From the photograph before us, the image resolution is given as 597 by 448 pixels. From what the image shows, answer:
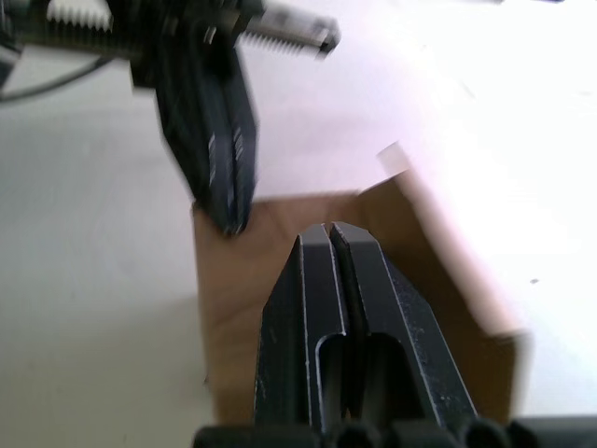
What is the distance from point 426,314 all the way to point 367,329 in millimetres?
12

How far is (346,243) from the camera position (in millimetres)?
82

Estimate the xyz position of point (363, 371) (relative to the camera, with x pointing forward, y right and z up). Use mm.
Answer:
(63, 11, -26)

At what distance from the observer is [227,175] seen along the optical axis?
116 mm

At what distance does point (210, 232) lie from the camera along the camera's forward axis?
11.8 cm

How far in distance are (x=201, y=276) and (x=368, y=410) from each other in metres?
0.063

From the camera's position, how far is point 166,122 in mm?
119

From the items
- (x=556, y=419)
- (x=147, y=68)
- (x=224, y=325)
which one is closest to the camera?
(x=556, y=419)

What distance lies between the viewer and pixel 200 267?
111 millimetres

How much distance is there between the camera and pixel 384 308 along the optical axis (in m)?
0.064

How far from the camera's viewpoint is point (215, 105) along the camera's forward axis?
4.79 inches

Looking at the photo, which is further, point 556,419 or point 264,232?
point 264,232

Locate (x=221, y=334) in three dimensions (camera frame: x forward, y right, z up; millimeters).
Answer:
(100, -21, -31)

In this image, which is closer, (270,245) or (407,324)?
(407,324)

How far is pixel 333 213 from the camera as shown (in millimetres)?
123

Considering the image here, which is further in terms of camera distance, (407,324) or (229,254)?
(229,254)

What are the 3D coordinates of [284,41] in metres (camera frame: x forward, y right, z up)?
(0.156, -0.006, 0.077)

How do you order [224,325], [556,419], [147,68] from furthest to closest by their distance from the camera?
[147,68]
[224,325]
[556,419]

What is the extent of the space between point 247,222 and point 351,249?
0.170 feet

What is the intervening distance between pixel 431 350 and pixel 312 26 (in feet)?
0.476

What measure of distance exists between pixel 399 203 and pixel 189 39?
92 millimetres

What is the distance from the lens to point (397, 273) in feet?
0.232
